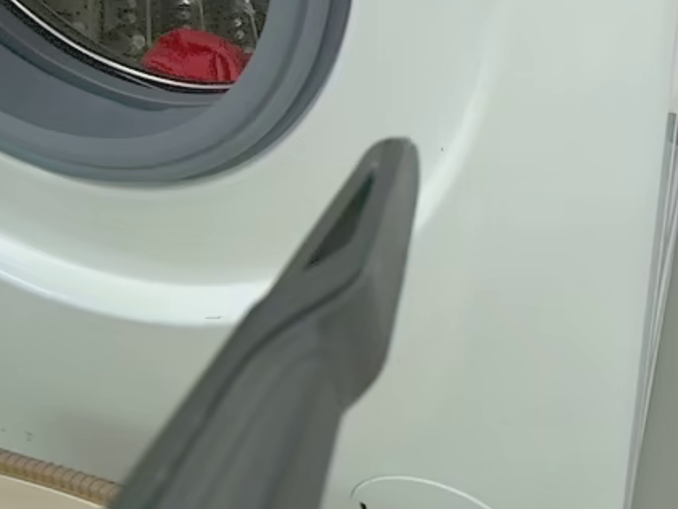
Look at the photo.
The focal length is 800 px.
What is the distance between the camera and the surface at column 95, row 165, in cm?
About 46.1 centimeters from the camera.
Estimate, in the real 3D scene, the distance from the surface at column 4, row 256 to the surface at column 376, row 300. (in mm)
488 millimeters or so.
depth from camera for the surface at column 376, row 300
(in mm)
Around 95 millimeters.
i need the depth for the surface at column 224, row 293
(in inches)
Approximately 18.8 inches.
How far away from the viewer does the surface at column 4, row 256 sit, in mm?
541 millimeters or so.
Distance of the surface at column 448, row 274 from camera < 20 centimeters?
no
